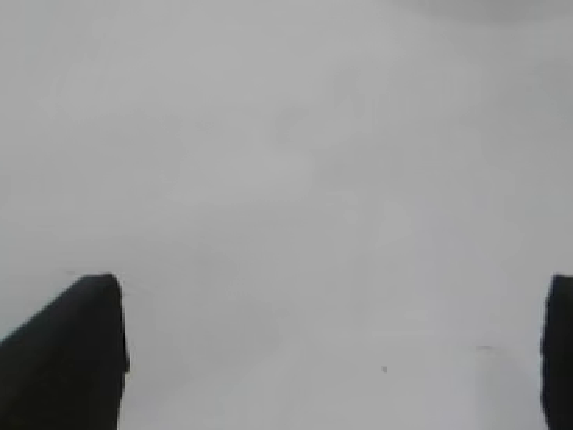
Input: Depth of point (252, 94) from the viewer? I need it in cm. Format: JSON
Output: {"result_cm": 39.1}
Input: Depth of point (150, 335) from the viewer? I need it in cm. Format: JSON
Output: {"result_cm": 34.2}
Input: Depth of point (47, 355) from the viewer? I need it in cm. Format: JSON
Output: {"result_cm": 9.8}
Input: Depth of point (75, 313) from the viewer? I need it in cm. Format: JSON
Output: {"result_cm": 10.8}
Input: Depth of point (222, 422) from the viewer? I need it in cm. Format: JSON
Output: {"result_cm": 32.6}
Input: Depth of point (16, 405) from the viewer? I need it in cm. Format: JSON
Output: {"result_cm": 9.0}
